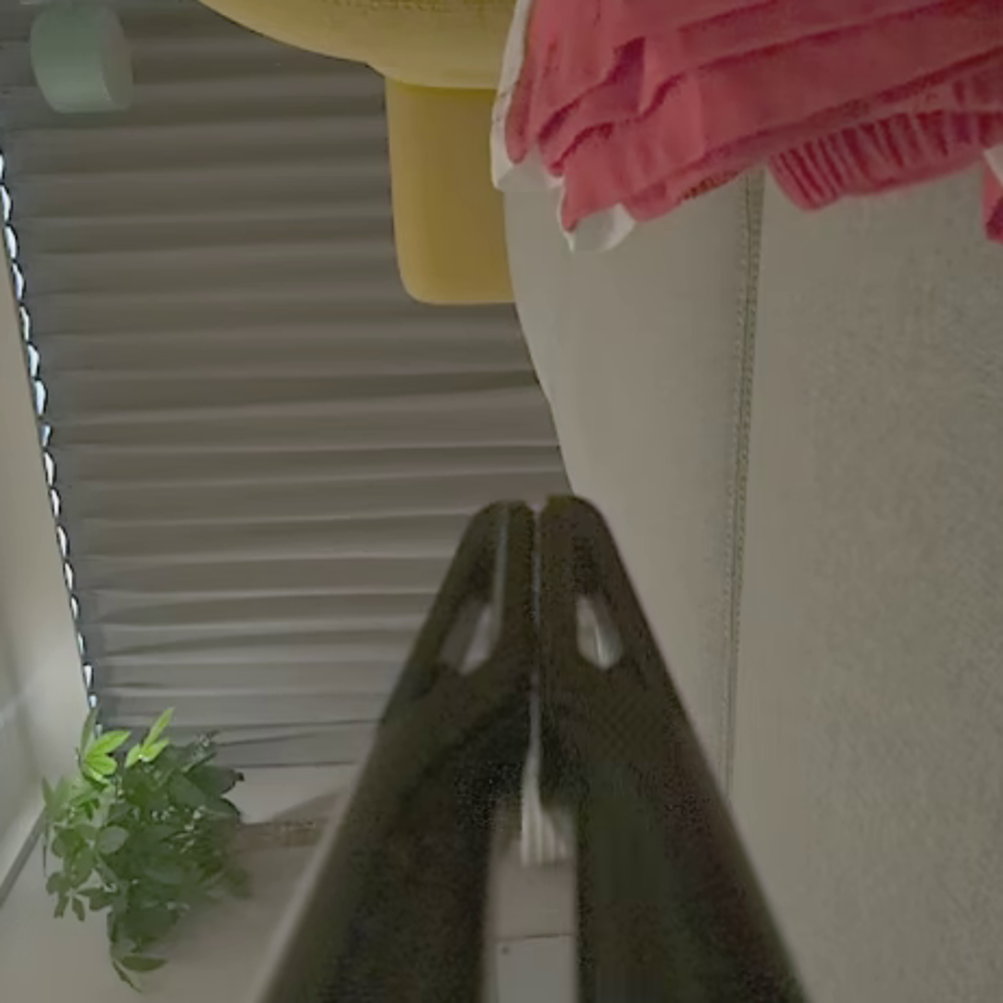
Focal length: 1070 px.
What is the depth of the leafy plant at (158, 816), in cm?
365.4
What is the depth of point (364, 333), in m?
3.990
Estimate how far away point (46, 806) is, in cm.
423.3
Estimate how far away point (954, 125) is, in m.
0.164
